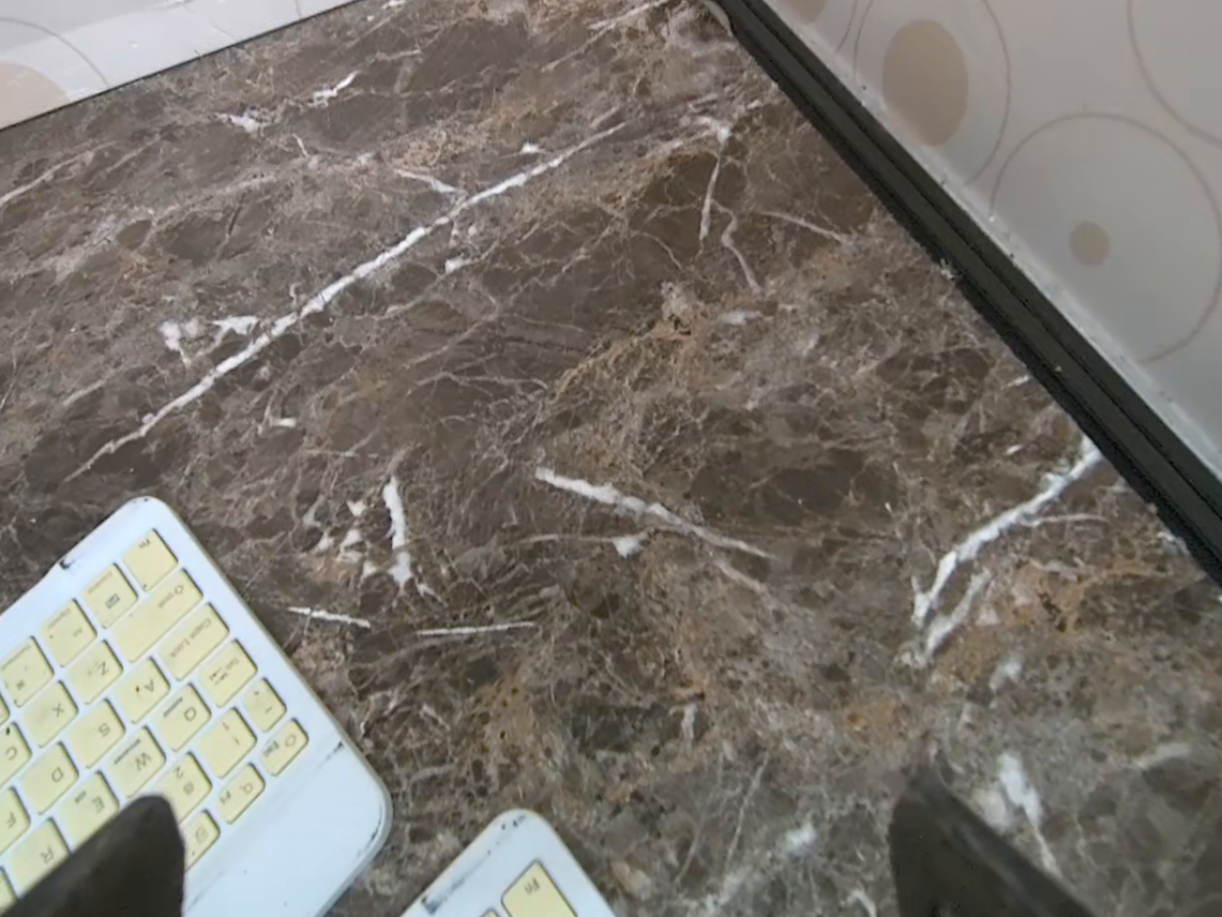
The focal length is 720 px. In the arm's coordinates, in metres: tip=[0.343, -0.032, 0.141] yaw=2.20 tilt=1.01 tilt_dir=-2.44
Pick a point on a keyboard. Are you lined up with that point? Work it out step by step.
Keyboard: at (127, 687)
Spot straight below the gripper: (592, 860)
Offset right in the picture ≈ -0.150 m
Offset up in the picture ≈ 0.045 m
Picture right, in the arm's axes = (cos(yaw), sin(yaw)) = (cos(2.20), sin(2.20)) = (-0.589, 0.808)
Picture up, in the arm's axes = (-sin(yaw), cos(yaw)) = (-0.808, -0.589)
Move = offset right × picture right + offset up × picture up = -0.150 × (-0.589, 0.808) + 0.045 × (-0.808, -0.589) = (0.052, -0.148) m
Target = tip + move = (0.343, -0.032) + (0.052, -0.148) = (0.395, -0.180) m
Distance to move = √(0.052² + (-0.148)²) = 0.157 m
Lined up (within 0.02 m)? 0.157 ≥ 0.02, so no
